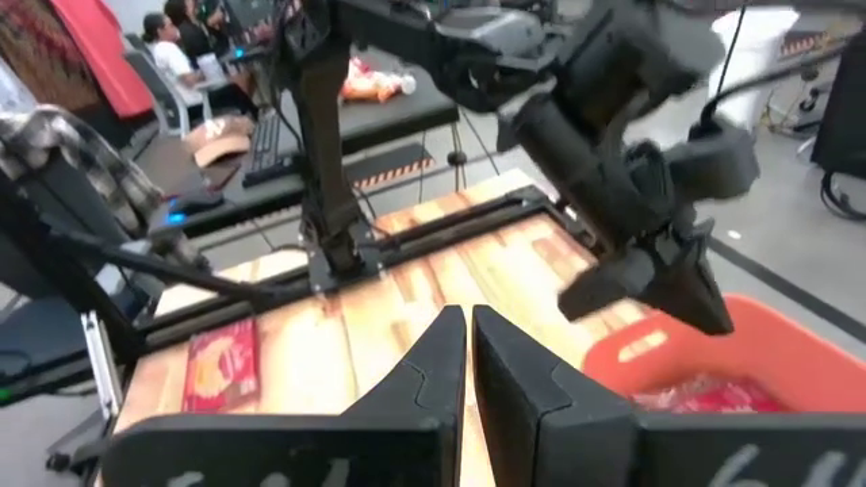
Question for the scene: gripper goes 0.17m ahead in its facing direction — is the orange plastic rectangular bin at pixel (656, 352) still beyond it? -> Yes
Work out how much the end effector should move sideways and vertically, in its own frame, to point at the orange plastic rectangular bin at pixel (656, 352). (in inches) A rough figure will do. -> 8in to the right and 7in down.
